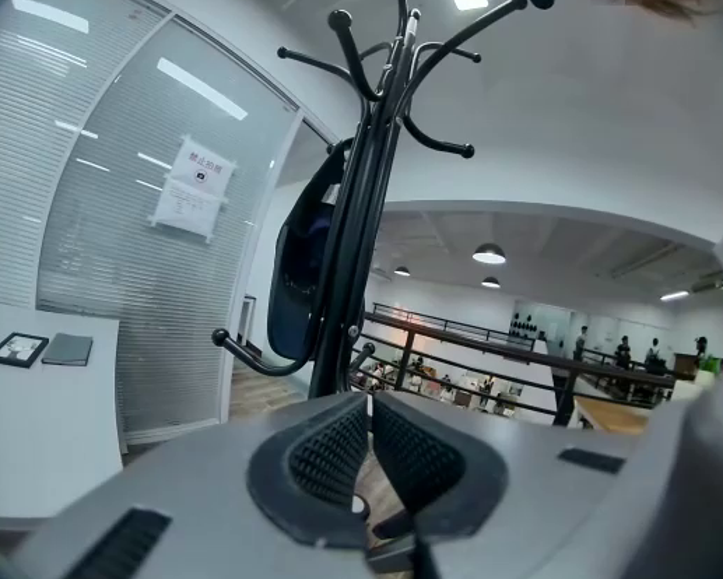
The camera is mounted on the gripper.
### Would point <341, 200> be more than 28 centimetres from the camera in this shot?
No.

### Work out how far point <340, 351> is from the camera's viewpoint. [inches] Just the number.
8.3

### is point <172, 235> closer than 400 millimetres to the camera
No.

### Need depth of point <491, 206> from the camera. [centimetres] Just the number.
155.7

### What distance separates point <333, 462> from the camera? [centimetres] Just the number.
7.2

